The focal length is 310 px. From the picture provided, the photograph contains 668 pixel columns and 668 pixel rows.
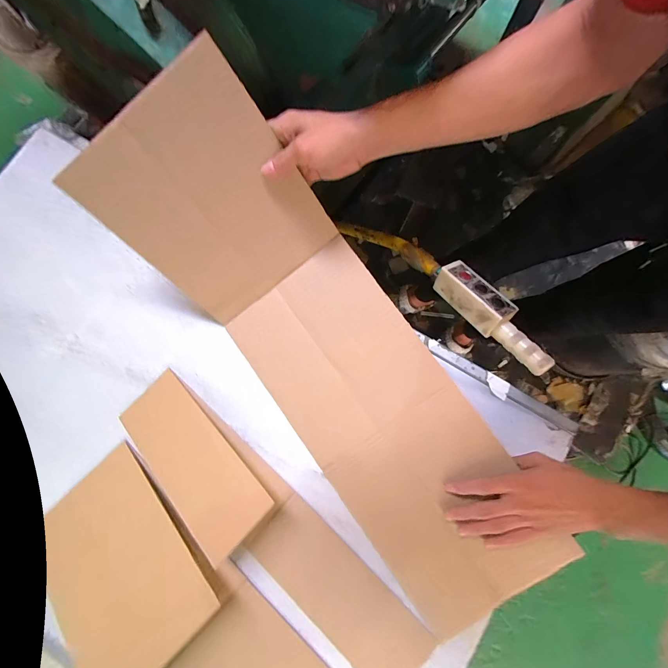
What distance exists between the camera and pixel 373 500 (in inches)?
17.29

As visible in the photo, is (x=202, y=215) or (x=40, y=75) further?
(x=40, y=75)

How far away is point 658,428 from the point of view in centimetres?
121.2

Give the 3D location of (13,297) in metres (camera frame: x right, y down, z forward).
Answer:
(-0.504, -0.057, 0.477)

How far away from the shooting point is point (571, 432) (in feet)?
1.528

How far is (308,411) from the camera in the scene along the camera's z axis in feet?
1.508

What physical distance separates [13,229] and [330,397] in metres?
0.588

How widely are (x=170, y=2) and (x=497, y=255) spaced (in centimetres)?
68.0

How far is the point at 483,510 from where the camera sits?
405 millimetres

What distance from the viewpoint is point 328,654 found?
0.416m

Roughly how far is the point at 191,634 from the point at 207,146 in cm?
55.7

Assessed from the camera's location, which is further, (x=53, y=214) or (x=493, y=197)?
(x=493, y=197)

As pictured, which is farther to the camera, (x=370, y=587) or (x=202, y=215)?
(x=370, y=587)

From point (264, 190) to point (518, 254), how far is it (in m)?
0.508

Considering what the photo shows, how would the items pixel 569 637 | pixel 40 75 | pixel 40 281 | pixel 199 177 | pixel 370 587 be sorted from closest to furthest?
pixel 199 177, pixel 370 587, pixel 40 281, pixel 569 637, pixel 40 75

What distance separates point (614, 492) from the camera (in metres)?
0.347

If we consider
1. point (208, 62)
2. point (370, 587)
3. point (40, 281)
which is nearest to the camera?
point (208, 62)

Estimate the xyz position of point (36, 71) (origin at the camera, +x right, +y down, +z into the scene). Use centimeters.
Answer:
(-129.0, -114.0, 132.3)

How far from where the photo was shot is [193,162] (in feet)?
1.182

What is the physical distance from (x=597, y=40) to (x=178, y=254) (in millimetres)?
476

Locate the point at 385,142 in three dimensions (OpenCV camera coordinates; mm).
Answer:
(57, -214, 351)

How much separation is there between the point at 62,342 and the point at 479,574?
687 mm

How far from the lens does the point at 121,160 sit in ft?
1.089
